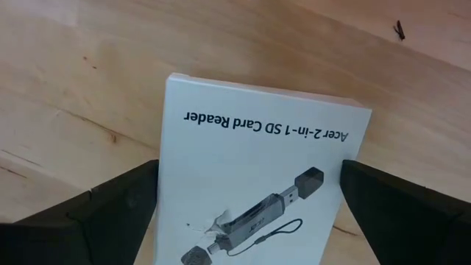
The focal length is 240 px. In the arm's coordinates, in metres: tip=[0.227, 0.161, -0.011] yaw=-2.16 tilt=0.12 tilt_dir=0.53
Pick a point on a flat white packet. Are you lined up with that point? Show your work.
Flat white packet: pixel (257, 169)
Where the gripper would land: (257, 173)
Offset right in the image ≈ -0.001 m
Offset up in the image ≈ 0.003 m
Image right, in the arm's axes = (cos(yaw), sin(yaw)) = (cos(-2.16), sin(-2.16)) = (-0.556, -0.831)
Image up, in the arm's axes = (-sin(yaw), cos(yaw)) = (0.831, -0.556)
Move = offset right * image right + offset up * image up = -0.001 * (-0.556, -0.831) + 0.003 * (0.831, -0.556) = (0.003, -0.001) m
New position = tip + move = (0.227, 0.161) + (0.003, -0.001) = (0.230, 0.160) m
Length of the move = sqrt(0.003^2 + (-0.001)^2) = 0.003 m
Lined up (within 0.02 m)? 0.003 < 0.02, so yes
